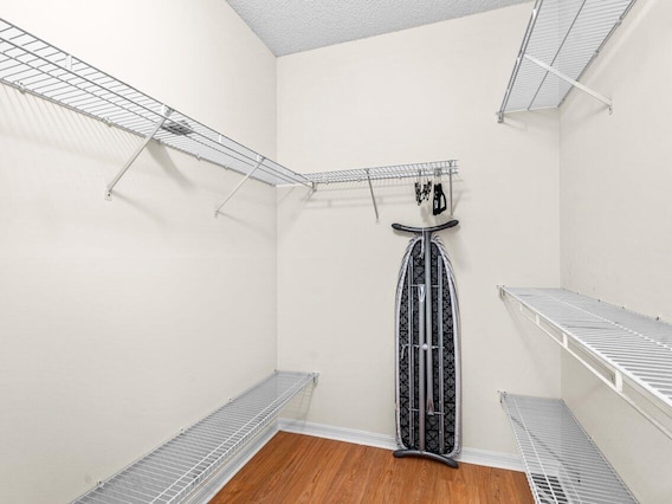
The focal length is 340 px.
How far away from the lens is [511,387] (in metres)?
2.04

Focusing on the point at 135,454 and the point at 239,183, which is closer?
the point at 135,454

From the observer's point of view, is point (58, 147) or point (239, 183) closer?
point (58, 147)

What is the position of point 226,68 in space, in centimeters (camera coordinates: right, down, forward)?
(-63, -106, 196)

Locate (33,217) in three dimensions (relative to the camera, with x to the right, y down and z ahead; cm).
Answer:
(-92, -11, 102)

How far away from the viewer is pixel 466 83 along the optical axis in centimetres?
212

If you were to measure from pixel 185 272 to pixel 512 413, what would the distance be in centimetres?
185

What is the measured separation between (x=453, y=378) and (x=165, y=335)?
64.5 inches

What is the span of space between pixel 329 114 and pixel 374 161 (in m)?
0.48

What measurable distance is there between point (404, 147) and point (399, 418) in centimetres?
173

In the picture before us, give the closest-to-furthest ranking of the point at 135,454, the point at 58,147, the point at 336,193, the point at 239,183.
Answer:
the point at 58,147 < the point at 135,454 < the point at 239,183 < the point at 336,193

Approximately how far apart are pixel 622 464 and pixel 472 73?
6.78 ft

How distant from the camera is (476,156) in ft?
6.92

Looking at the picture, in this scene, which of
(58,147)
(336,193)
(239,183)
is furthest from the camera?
(336,193)

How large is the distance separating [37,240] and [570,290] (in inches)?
90.6

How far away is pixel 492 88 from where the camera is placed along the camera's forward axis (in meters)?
2.08

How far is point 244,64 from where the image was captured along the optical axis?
213 centimetres

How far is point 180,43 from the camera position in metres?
1.61

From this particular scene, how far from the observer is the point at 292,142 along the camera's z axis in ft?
8.14

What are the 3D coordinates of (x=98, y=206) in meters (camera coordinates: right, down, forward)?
(-0.86, -0.16, 1.21)

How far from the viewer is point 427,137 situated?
2.20 meters

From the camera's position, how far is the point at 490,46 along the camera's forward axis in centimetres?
208
